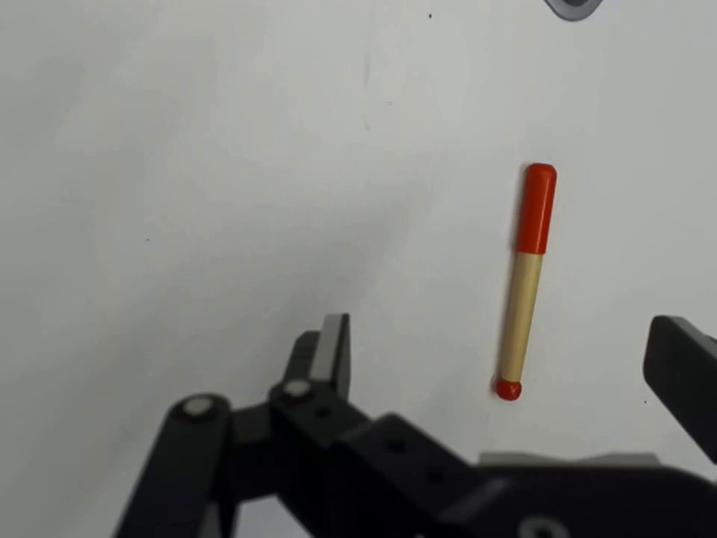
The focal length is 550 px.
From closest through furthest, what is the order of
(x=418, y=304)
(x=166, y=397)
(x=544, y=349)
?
(x=166, y=397) → (x=418, y=304) → (x=544, y=349)

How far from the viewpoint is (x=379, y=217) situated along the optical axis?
0.28m

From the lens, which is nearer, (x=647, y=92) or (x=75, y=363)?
(x=75, y=363)

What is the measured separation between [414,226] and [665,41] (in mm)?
186

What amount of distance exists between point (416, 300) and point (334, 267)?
0.160 ft

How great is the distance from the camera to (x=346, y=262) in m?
0.28

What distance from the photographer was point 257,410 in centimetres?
11.9

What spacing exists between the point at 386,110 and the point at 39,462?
227mm

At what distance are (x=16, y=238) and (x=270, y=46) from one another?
5.32 inches

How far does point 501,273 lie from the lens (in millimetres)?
302

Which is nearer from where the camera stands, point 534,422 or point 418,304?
point 418,304

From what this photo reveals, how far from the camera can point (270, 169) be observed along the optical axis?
10.24 inches

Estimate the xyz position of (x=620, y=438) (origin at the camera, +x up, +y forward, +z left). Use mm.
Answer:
(-110, 346, -170)

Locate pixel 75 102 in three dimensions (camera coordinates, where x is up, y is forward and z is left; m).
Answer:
(0.069, 0.235, 0.116)

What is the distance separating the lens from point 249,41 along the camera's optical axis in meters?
0.25

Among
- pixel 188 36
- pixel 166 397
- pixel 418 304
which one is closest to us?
pixel 188 36

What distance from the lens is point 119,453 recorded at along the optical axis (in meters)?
0.26

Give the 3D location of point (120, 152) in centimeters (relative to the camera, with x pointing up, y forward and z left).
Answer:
(5.0, 24.2, 10.1)

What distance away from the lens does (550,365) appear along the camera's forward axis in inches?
12.63

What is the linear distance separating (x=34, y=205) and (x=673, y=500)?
0.811 feet

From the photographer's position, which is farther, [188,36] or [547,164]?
[547,164]

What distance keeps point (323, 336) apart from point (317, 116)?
151 mm

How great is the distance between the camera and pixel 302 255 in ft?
0.89
